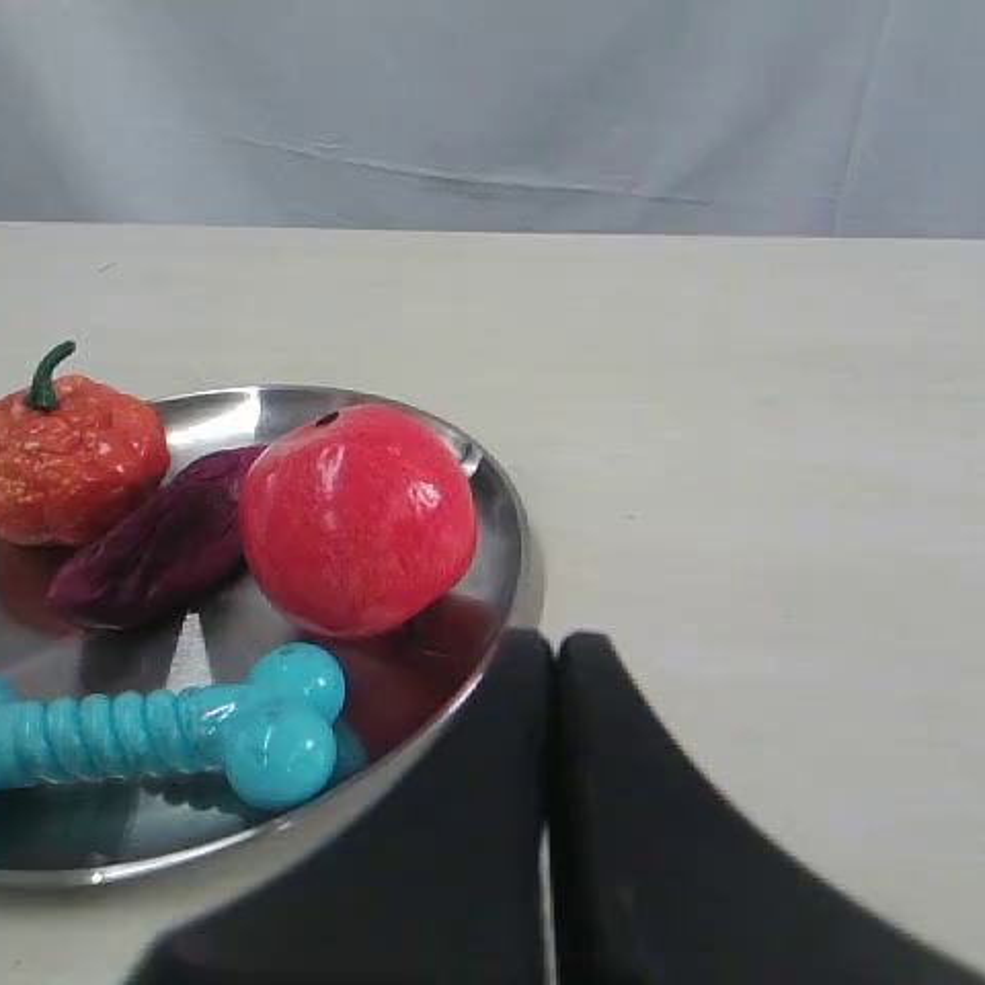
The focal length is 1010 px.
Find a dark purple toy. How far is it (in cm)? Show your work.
Pixel: (154, 542)
Edge pixels: (142, 505), (211, 592)
Size in pixels = √((211 − 142)² + (592 − 505)²) = 111 px
True size ≈ 4.2 cm
Distance = focal length × true size ÷ size in pixels = 1010 × 4.2 ÷ 111 = 38.2 cm
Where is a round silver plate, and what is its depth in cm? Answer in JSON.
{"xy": [503, 557], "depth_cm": 40.1}
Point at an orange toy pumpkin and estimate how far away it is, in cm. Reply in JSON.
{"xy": [58, 458], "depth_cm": 40.0}
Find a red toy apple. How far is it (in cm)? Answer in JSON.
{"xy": [360, 520], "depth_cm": 32.0}
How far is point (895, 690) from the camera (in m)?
0.34
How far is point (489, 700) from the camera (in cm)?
9.7
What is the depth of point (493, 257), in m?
0.65
